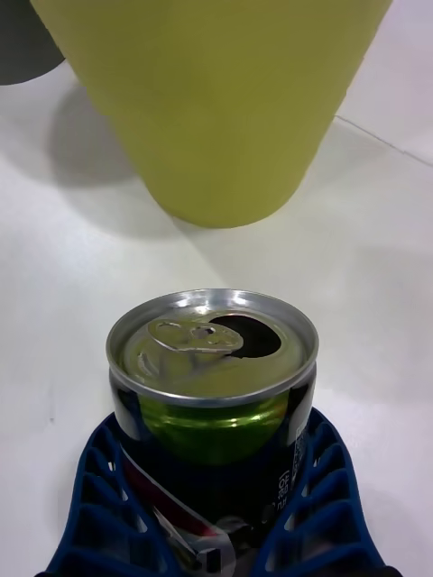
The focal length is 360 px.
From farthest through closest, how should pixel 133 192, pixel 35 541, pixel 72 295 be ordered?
1. pixel 133 192
2. pixel 72 295
3. pixel 35 541

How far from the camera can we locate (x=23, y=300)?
0.958 feet

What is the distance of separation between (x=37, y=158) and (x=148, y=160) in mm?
173

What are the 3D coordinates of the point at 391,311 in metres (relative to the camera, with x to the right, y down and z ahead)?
(0.141, 0.016, 0.279)

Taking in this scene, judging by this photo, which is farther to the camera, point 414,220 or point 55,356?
point 414,220

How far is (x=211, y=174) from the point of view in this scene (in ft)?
0.730

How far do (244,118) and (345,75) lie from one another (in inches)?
2.14

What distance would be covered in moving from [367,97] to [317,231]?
15.5 cm

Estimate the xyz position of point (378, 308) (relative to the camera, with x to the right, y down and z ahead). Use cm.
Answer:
(13.1, 1.4, 28.0)

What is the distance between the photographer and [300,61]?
0.147 metres

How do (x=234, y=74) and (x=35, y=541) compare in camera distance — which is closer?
(x=234, y=74)

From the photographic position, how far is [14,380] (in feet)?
0.888

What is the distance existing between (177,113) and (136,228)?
0.151 meters

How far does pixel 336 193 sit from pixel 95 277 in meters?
0.221

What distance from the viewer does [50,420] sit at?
26.1 cm

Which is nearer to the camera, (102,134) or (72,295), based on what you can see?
(72,295)

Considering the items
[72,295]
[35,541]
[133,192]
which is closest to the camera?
[35,541]

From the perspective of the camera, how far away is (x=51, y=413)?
0.862 feet

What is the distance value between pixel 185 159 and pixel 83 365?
173 millimetres

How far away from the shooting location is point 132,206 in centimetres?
31.6

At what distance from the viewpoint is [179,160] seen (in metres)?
0.211

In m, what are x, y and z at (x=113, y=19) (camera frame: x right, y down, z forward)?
(-0.036, -0.100, 0.128)

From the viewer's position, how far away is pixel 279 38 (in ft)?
0.438
